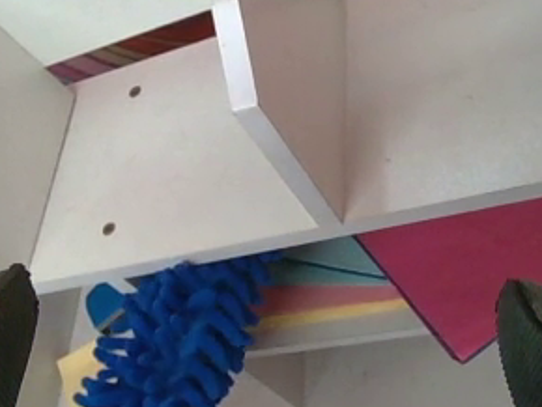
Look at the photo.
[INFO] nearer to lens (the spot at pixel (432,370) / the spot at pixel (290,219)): the spot at pixel (290,219)
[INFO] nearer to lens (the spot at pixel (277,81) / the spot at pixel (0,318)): the spot at pixel (0,318)
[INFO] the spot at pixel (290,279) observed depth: 471 millimeters
